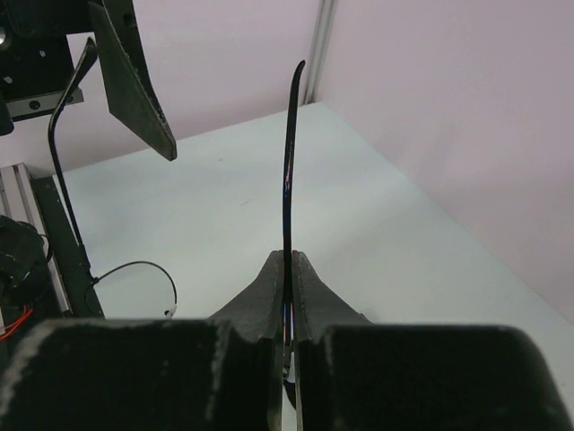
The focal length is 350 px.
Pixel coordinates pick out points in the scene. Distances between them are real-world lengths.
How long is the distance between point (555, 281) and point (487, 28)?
470mm

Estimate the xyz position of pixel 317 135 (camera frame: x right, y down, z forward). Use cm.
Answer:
(6.7, -21.4, 90.7)

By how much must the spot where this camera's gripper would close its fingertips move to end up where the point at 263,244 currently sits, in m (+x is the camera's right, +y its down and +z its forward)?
(-0.051, 0.034, 0.516)

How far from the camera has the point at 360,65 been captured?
0.846 meters

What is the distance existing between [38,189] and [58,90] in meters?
0.576

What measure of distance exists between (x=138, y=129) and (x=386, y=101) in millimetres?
715

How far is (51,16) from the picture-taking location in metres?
0.199

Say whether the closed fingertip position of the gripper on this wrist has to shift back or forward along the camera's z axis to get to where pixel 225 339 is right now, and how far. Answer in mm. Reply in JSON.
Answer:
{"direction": "back", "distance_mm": 116}

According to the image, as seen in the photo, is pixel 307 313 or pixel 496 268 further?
pixel 496 268

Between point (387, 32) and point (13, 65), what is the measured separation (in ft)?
2.388

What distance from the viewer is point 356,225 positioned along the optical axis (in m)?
0.727

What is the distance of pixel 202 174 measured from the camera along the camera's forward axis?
2.502 ft

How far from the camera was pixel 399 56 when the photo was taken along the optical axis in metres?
0.746

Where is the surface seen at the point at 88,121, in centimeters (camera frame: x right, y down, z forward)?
(-42.8, -20.3, 73.3)

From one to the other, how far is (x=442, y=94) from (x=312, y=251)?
1.338ft

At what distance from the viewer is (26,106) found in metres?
0.219

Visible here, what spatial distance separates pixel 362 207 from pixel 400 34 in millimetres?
370

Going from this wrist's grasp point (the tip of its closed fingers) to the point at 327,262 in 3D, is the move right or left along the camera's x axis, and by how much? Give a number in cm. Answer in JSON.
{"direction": "right", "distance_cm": 7.0}

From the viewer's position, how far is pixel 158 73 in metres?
0.747

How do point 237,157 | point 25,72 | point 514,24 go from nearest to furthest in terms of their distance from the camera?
point 25,72, point 514,24, point 237,157

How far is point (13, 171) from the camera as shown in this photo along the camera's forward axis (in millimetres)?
699

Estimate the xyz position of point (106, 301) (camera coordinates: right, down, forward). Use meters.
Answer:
(-0.297, 0.134, 0.559)

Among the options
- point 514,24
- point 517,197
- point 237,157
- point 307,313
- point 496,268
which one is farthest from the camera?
point 237,157

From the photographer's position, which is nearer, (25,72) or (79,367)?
(79,367)

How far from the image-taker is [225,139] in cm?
84.8

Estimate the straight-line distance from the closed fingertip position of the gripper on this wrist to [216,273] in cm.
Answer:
48.9

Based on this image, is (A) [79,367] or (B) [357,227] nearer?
(A) [79,367]
